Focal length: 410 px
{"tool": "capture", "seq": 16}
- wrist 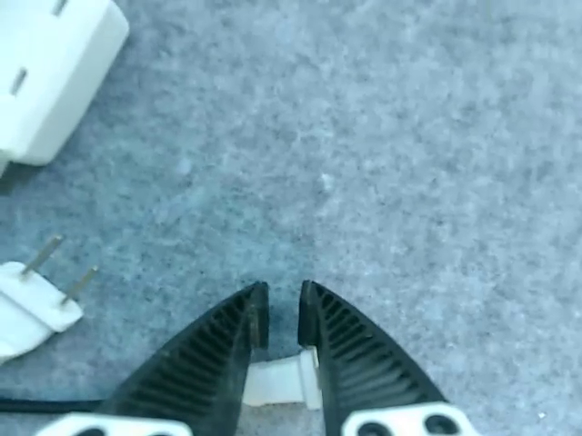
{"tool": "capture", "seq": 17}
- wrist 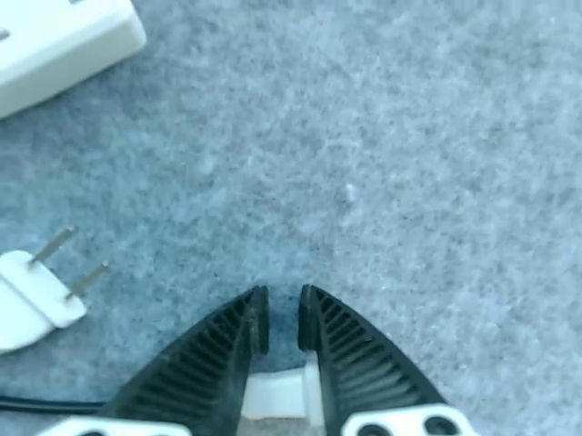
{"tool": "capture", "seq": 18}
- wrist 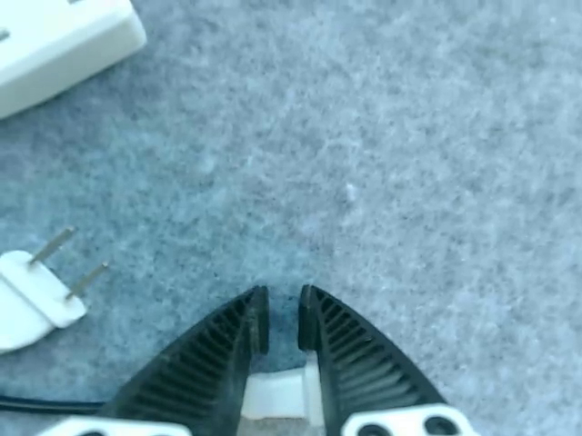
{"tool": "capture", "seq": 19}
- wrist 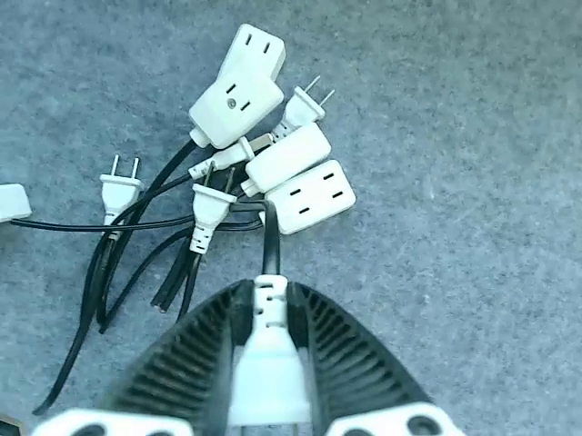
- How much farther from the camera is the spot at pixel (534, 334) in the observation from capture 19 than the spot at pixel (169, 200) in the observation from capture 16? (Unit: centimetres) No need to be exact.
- 11 cm
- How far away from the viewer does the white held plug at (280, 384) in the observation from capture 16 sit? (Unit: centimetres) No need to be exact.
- approximately 12 cm
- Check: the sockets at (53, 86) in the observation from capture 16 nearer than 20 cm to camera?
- yep
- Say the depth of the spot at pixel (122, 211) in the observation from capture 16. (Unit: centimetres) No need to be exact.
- approximately 14 cm
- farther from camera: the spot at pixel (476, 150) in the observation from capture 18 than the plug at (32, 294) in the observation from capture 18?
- yep
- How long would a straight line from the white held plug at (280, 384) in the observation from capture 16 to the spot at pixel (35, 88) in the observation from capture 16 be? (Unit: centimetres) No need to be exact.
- approximately 12 cm
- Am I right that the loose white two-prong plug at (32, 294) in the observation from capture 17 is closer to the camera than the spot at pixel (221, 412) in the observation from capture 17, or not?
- nope
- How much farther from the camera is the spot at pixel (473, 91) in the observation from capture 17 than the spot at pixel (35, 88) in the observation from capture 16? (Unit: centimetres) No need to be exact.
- 2 cm
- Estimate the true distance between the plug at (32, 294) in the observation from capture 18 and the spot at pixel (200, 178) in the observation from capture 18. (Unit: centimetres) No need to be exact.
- approximately 6 cm
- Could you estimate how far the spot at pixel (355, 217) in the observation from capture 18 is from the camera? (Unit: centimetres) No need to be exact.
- approximately 15 cm
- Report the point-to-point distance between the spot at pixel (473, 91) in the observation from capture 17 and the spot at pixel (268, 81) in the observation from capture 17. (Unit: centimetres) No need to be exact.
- approximately 7 cm
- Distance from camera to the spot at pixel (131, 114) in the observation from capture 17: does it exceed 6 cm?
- yep
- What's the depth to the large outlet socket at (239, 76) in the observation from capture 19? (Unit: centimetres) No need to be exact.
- approximately 23 cm
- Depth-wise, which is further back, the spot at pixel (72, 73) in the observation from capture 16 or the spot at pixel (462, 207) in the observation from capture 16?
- the spot at pixel (462, 207) in the observation from capture 16
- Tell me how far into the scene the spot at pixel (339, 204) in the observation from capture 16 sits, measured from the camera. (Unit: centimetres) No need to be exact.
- approximately 15 cm
